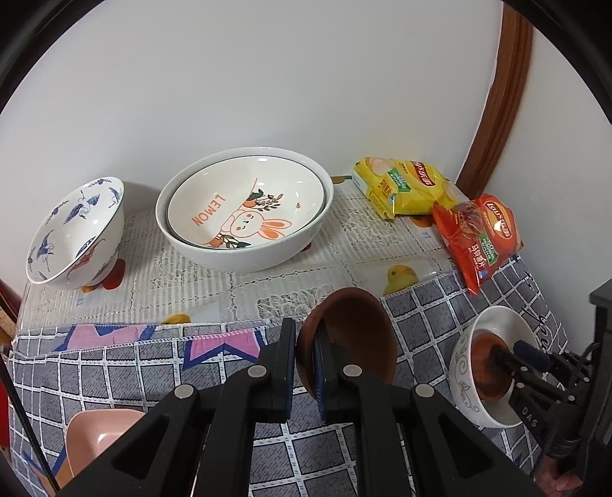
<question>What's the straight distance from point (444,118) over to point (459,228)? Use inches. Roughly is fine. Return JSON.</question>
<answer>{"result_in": 11}</answer>
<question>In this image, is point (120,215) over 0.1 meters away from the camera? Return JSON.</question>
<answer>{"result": true}</answer>
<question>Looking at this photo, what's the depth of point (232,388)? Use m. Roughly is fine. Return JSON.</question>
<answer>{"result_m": 0.07}</answer>
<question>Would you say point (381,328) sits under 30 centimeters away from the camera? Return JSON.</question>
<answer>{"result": true}</answer>
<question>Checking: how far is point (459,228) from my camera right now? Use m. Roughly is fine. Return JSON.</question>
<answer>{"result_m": 0.25}</answer>
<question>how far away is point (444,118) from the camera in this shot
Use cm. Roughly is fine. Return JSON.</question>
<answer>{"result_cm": 34}</answer>
